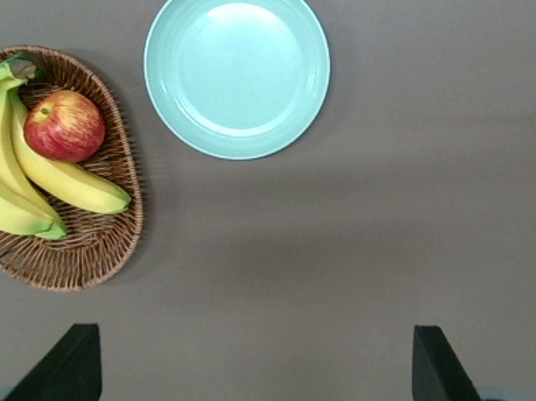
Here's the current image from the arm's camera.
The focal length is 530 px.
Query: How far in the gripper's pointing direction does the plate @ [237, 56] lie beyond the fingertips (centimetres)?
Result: 42.4 cm
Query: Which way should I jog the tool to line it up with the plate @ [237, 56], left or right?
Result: left
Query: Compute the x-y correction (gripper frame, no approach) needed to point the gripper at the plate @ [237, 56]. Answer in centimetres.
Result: 4.9 cm left / 11.3 cm up
